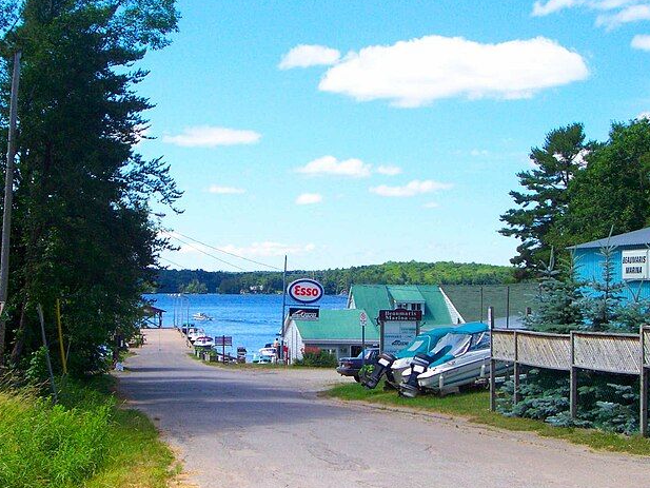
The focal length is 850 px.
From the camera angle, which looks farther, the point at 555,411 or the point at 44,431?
the point at 555,411

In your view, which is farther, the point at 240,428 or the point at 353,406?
the point at 353,406

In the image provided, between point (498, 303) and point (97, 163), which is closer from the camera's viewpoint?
point (97, 163)

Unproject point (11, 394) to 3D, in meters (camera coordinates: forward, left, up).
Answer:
(15.18, 5.68, -2.73)

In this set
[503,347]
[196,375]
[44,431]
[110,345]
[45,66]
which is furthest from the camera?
[196,375]

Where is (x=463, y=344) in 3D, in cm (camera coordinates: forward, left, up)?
(2341, -376, -273)

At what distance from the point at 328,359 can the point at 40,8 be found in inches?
1532

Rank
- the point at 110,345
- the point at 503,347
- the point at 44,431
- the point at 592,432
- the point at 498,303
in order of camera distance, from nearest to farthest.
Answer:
the point at 44,431
the point at 592,432
the point at 503,347
the point at 110,345
the point at 498,303

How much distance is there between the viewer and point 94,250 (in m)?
22.8

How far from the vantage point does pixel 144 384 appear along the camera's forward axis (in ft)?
117

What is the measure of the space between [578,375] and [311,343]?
50.0m

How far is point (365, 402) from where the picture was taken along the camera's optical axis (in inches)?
959

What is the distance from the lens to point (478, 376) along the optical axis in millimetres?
22537

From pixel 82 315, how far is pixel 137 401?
4.18 m

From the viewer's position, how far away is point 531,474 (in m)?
11.0

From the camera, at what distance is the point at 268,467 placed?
11.8 metres

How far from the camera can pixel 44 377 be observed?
21.2 meters

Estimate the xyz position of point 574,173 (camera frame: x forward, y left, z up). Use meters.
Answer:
(66.78, -19.30, 5.46)

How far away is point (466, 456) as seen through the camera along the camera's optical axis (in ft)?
41.8

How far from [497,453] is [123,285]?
1524 cm

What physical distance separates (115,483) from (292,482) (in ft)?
7.02

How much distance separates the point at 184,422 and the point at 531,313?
7.92 metres

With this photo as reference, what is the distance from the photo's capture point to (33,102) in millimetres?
22736
